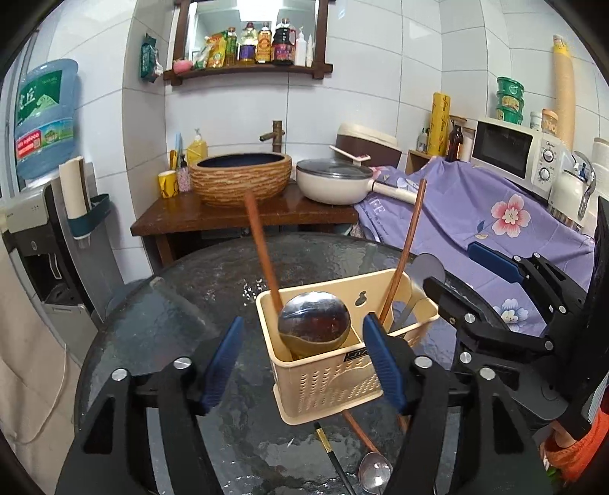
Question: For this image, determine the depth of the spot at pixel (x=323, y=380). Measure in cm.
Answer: 16.2 cm.

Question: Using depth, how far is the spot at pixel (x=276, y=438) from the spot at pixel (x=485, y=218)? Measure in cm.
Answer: 90.1 cm.

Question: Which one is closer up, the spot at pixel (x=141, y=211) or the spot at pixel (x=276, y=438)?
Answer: The spot at pixel (x=276, y=438).

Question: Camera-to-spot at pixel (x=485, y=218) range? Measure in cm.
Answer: 66.2 cm.

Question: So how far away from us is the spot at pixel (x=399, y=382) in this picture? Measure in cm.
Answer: 7.1 cm.

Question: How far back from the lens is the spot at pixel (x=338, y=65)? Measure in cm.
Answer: 84.1 cm.

